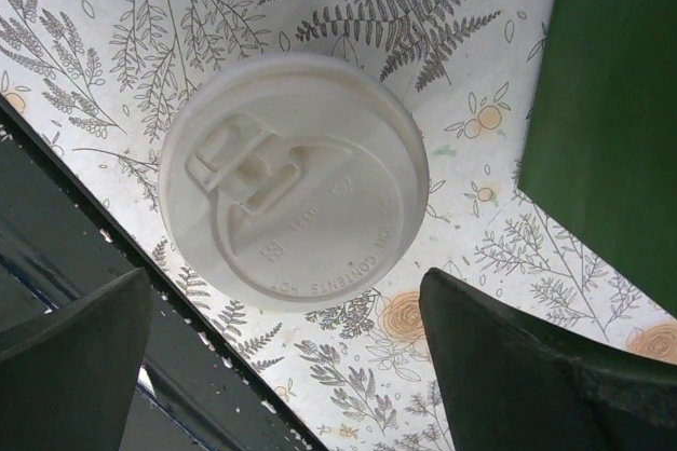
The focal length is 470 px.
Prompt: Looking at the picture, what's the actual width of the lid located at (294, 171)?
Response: Somewhere near 8.2 cm.

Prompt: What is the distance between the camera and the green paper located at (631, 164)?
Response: Looks like 17.1 cm.

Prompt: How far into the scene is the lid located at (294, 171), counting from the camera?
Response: 13.7 cm.

